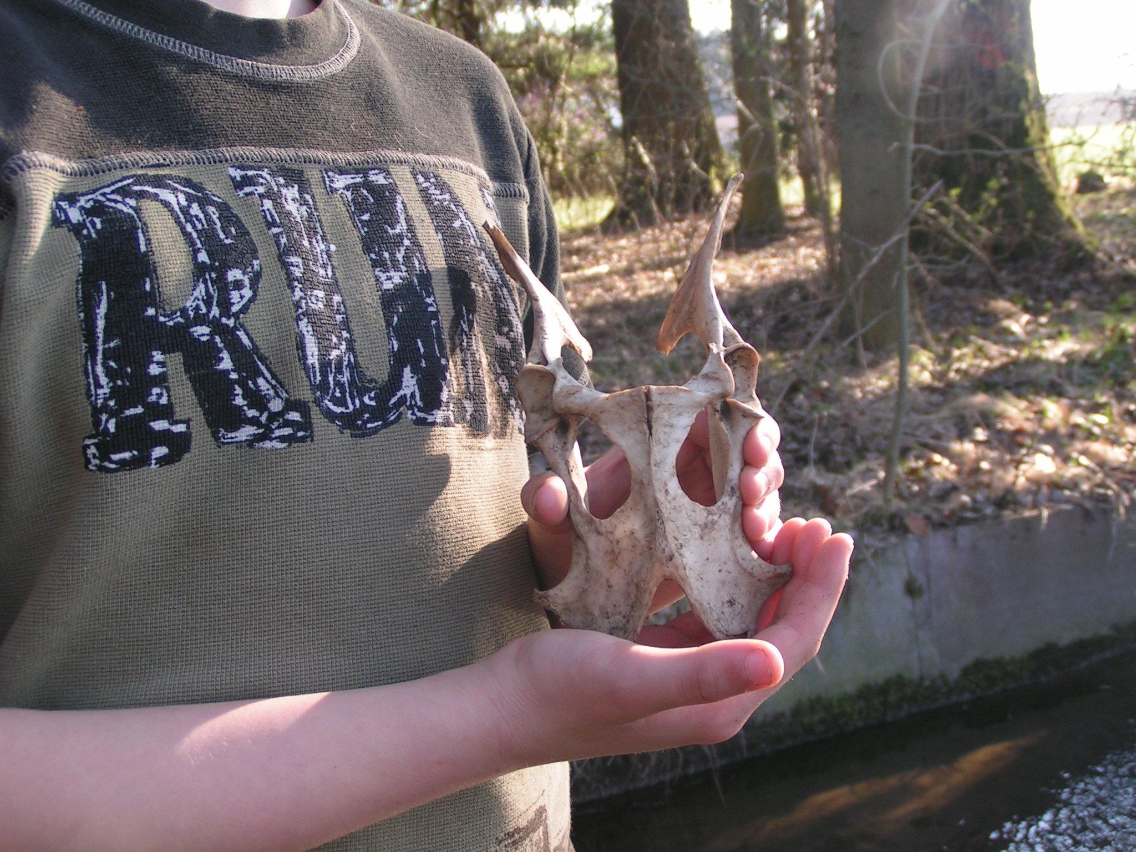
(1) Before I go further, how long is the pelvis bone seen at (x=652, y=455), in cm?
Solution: 18.0 centimeters
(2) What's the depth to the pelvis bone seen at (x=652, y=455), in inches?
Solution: 21.0 inches
